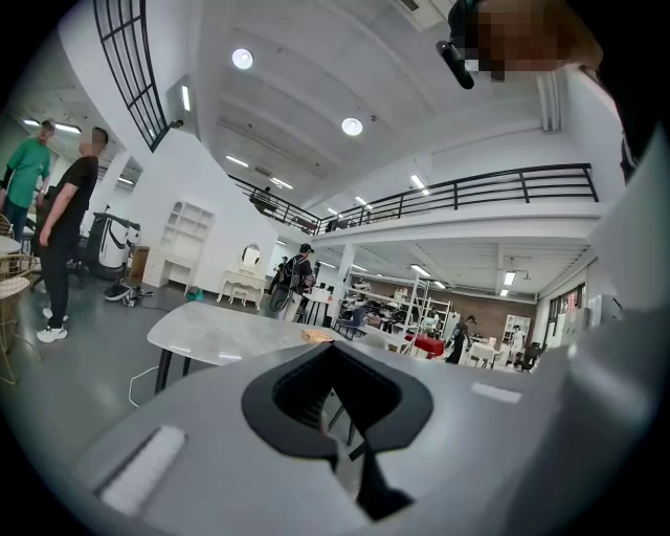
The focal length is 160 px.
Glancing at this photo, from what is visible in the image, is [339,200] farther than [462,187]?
Yes

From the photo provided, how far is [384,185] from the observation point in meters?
6.467

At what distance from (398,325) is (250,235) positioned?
13.402 ft

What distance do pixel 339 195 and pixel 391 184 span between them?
274.7cm

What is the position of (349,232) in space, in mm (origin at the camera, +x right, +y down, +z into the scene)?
(465, -972, 4642)

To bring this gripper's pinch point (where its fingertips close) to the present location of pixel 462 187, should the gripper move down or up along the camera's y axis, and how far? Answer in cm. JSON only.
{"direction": "up", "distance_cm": 174.2}

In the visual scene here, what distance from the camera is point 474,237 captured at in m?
2.148

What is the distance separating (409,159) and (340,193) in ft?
11.932

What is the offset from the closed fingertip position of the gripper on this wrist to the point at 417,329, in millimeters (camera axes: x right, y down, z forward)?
(1733, 1280, 2826)

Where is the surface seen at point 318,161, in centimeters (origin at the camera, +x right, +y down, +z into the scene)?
(-67.2, -473.4, 643.3)

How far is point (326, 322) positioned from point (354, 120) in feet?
17.452

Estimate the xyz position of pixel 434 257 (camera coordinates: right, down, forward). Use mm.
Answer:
(3067, -254, 4299)

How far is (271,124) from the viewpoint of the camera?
4.738 m

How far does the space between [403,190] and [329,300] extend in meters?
5.928

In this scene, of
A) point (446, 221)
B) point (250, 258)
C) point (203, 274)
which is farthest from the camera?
point (250, 258)

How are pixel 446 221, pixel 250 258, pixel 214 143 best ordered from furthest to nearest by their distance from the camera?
pixel 214 143
pixel 250 258
pixel 446 221

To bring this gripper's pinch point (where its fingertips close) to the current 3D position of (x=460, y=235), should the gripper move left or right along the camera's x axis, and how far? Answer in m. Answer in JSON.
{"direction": "right", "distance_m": 2.240}

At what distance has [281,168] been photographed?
7.172m

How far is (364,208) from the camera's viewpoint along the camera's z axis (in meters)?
5.084

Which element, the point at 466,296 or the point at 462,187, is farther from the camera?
the point at 466,296

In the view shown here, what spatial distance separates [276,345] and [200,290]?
3.707m

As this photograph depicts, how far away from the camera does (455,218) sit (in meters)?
2.376

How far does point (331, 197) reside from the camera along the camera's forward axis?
756.6 cm

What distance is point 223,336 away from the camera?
65.8cm

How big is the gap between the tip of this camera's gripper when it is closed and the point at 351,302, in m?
4.025

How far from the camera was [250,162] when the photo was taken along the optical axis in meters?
6.979

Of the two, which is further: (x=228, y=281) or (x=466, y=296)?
(x=466, y=296)
